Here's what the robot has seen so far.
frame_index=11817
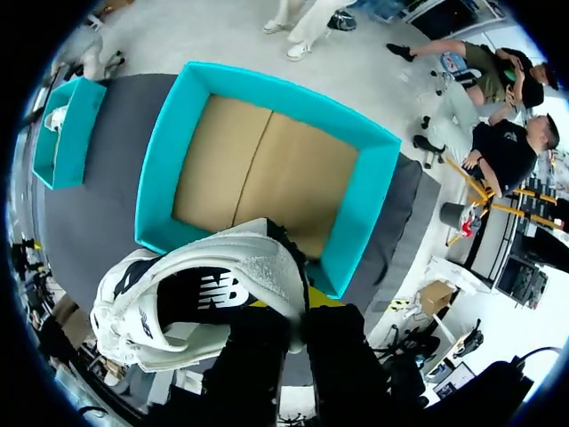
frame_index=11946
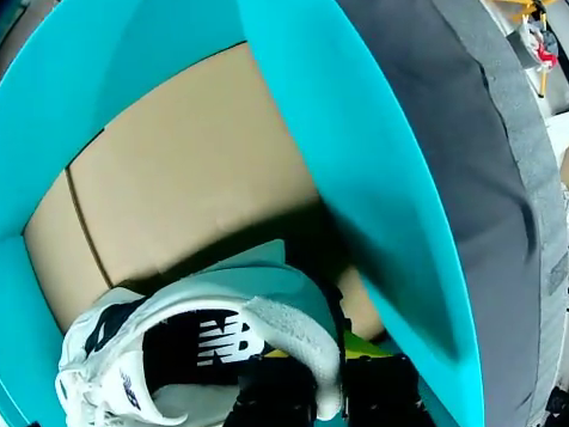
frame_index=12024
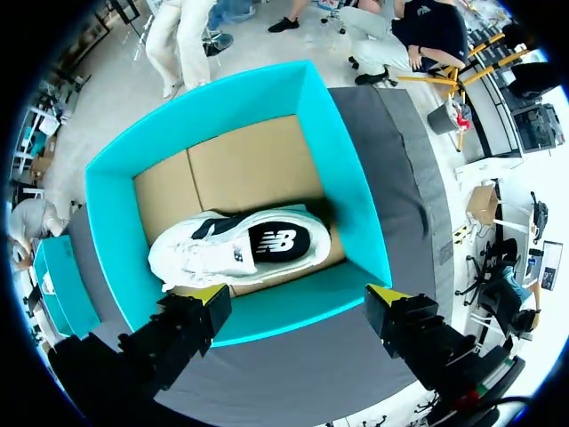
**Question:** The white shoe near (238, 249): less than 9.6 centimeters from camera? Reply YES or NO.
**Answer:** NO

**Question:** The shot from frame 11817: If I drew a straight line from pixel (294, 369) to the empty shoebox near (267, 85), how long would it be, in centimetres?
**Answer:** 84.0

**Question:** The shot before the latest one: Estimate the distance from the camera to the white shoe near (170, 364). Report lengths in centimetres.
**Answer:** 12.6

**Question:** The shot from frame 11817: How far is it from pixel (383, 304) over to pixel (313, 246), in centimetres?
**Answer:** 34.8

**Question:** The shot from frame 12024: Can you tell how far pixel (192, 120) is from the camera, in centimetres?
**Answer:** 20.6

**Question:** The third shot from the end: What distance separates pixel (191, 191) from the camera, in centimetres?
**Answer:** 34.1

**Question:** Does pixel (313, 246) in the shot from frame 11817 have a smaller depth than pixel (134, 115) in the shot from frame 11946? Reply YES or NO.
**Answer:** NO

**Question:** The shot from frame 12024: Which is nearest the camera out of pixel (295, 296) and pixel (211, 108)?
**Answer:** pixel (211, 108)

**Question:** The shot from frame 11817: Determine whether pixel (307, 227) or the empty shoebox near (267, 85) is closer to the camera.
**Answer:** empty shoebox near (267, 85)

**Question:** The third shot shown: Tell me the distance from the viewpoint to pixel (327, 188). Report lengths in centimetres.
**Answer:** 29.4

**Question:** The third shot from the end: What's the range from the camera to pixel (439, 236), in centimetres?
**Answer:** 149.5

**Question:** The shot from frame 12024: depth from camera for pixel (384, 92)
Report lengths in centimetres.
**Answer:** 33.3

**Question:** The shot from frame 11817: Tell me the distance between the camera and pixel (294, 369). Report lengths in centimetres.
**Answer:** 54.5

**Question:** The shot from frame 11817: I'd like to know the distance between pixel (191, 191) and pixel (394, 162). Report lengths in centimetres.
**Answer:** 38.7

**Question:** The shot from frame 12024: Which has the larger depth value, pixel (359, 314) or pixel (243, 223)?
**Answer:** pixel (359, 314)

